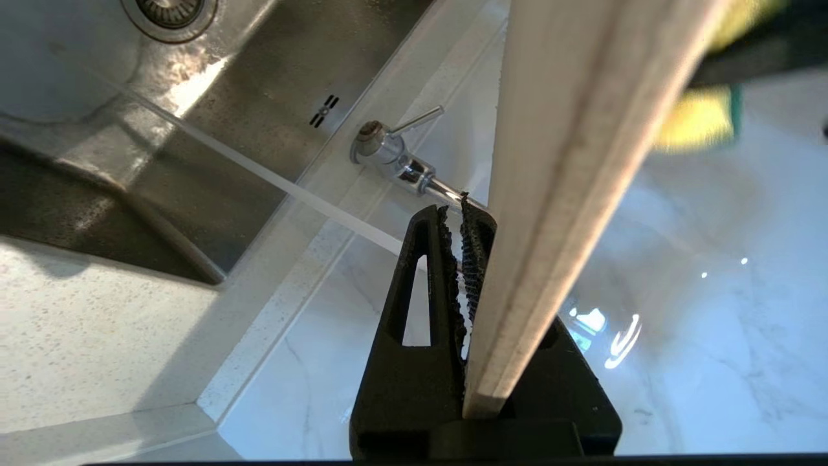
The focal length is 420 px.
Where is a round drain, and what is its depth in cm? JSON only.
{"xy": [173, 20], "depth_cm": 48.2}
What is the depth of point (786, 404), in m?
0.483
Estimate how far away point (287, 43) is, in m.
0.565
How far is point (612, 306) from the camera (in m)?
0.550
